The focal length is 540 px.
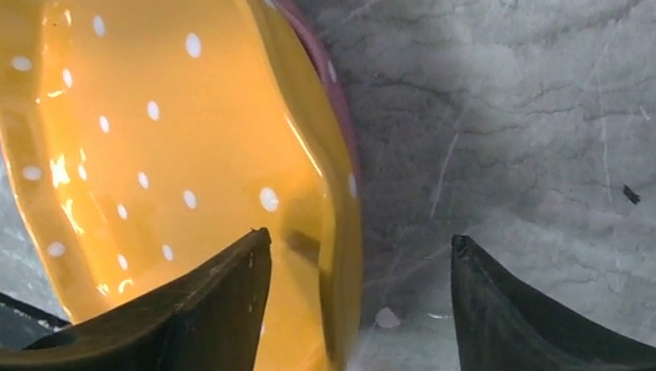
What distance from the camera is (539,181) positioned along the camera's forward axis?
153mm

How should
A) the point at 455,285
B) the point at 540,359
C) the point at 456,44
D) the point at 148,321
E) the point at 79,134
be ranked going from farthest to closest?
the point at 79,134 → the point at 456,44 → the point at 455,285 → the point at 148,321 → the point at 540,359

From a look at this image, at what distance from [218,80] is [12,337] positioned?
1.103ft

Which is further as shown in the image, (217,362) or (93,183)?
(93,183)

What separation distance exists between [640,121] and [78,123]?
0.204 metres

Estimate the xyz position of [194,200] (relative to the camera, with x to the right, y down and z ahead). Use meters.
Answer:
(-0.047, 0.005, 0.197)

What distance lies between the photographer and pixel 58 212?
252 millimetres

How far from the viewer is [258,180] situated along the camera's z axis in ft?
0.563

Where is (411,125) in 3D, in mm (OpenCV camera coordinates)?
(27, -19, 169)

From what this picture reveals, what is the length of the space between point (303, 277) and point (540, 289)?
0.245 feet

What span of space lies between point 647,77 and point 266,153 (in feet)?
0.350

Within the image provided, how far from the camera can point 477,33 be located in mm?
148

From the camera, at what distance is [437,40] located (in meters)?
0.155

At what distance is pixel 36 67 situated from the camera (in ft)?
0.737

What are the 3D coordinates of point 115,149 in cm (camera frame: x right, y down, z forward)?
(-8.2, -1.4, 21.5)

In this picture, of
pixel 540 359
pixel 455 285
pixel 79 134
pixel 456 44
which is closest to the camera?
pixel 540 359

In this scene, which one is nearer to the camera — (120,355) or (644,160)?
(120,355)

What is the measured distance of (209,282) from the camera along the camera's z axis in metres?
0.106

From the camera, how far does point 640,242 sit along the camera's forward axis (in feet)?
0.467

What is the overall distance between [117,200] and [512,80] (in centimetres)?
16.4

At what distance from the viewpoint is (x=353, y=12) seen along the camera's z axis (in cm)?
16.7

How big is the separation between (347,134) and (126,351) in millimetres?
109

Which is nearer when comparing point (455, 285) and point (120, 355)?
point (120, 355)
